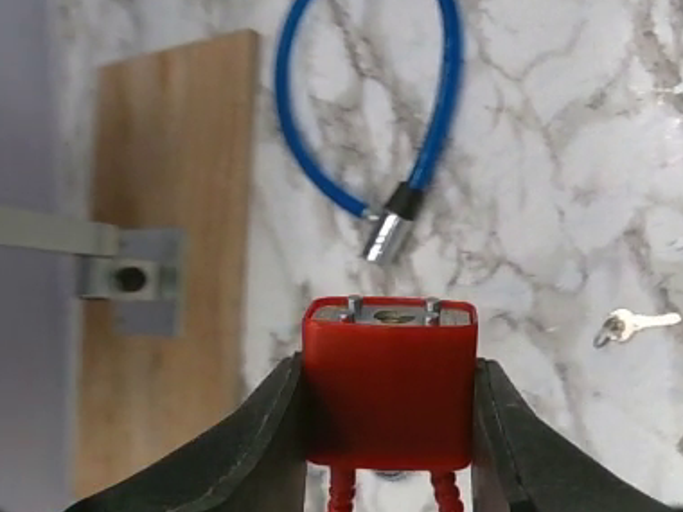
Q: is the red lock thinner than 0.8 inches across
A: no
Q: Work out how far the key near x=622, y=326 is from the camera's viewpoint. Report lengths in inches. Just the number.
A: 17
Q: how far away is the red lock from the camera in this shot
Report lengths in inches. Just the number.
A: 5
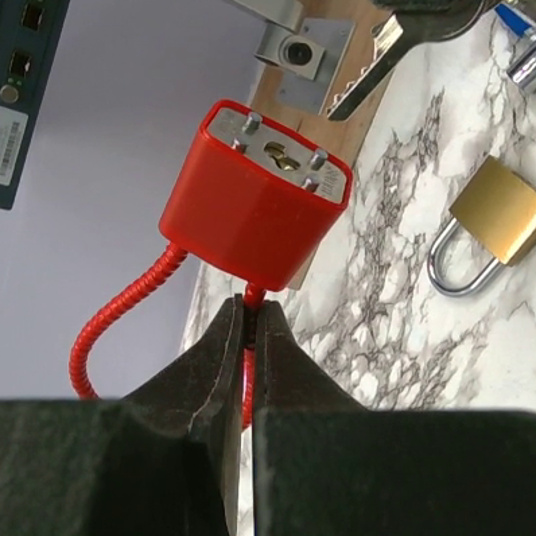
Q: Work out how far the keyhole is from the camera's viewpoint. Report lengths in inches. Just the number.
A: 4
Q: how far away is the brass padlock from the camera in this shot
Report lengths in inches. Just the number.
A: 14
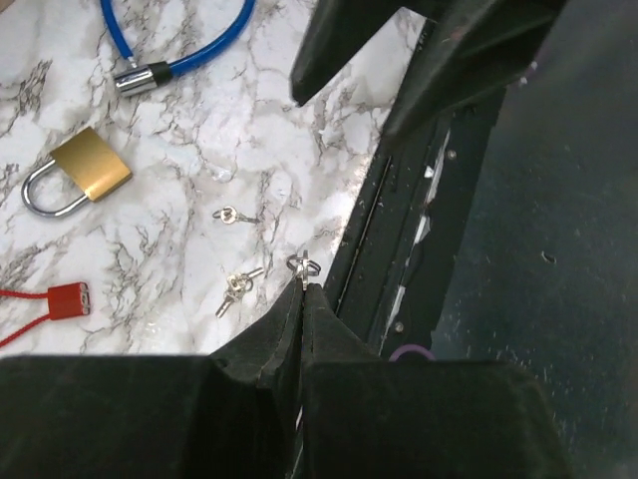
Q: Work out how far the key near x=229, y=215 is from the camera's viewpoint. Report lengths in inches. Just the number.
A: 18
Q: how far away is the brass padlock from the camera in this shot
Report lengths in inches. Just the number.
A: 16
